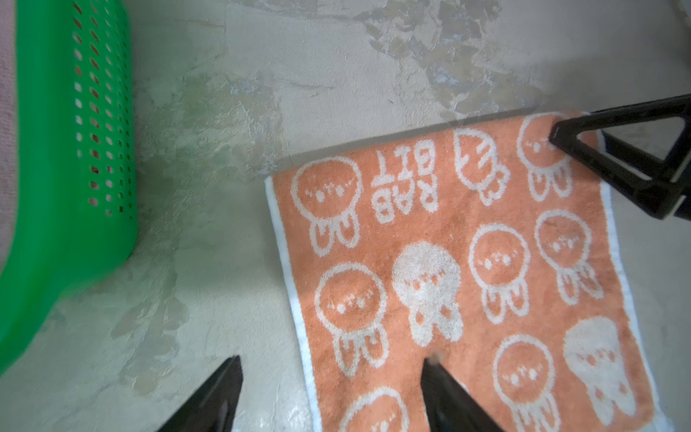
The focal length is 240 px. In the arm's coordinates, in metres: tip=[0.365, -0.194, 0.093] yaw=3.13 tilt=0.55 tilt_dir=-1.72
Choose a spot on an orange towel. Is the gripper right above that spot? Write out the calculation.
Orange towel: at (447, 237)
Going straight down, the gripper lands at: (320, 294)
Error right in the image ≈ 0.098 m
Error up in the image ≈ 0.038 m
Image right, in the arm's axes = (cos(yaw), sin(yaw)) = (cos(3.13), sin(3.13)) = (-1.000, 0.012)
Image up, in the arm's axes = (-sin(yaw), cos(yaw)) = (-0.012, -1.000)
Move = error right × image right + error up × image up = 0.098 × (-1.000, 0.012) + 0.038 × (-0.012, -1.000) = (-0.098, -0.037) m
Goal = tip + move = (0.365, -0.194) + (-0.098, -0.037) = (0.267, -0.231) m
Distance to move = √((-0.098)² + (-0.037)²) = 0.105 m
Lined up (within 0.02 m)? 0.105 ≥ 0.02, so no
